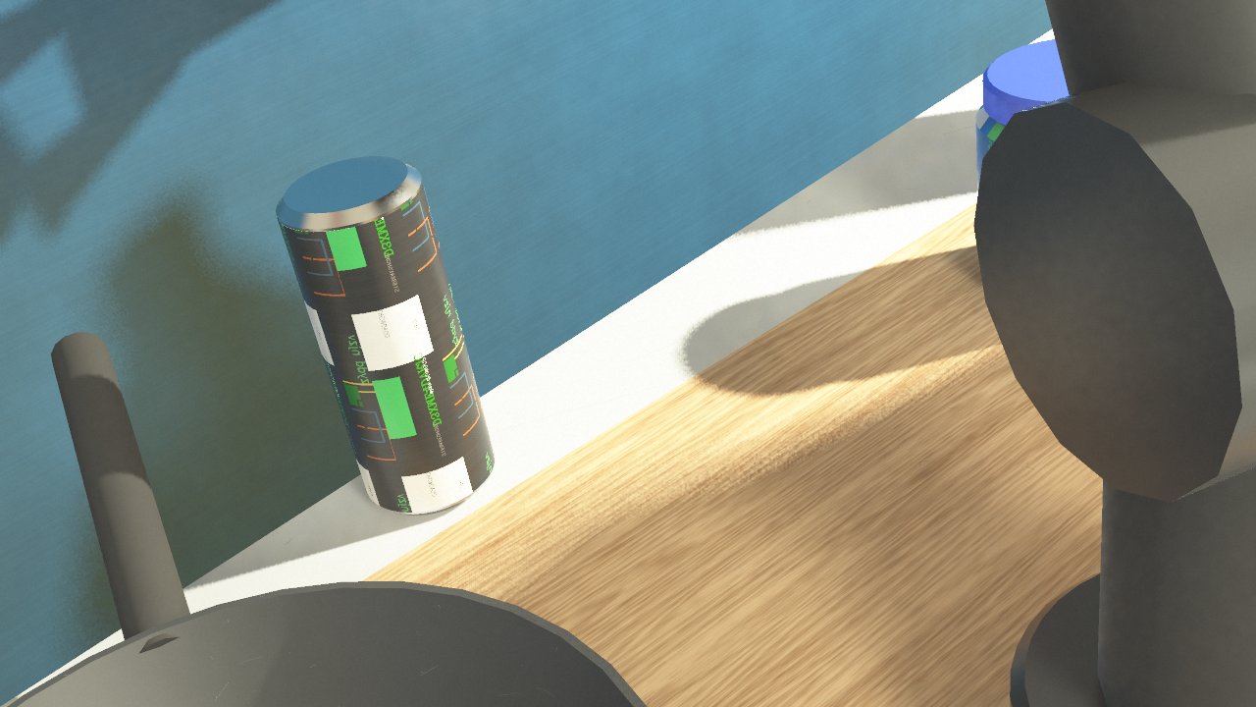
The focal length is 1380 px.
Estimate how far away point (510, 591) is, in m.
0.50
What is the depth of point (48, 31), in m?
0.69
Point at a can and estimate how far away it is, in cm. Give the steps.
Position in the image: (389, 332)
Edges: (337, 162), (450, 507)
Apparent span = √((450 - 337)² + (507 - 162)²) = 363 px
Physical span ≈ 13.9 cm
Distance = focal length × physical span / apparent span = 1380 × 13.9 / 363 = 52.8 cm
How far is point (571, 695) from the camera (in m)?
0.40
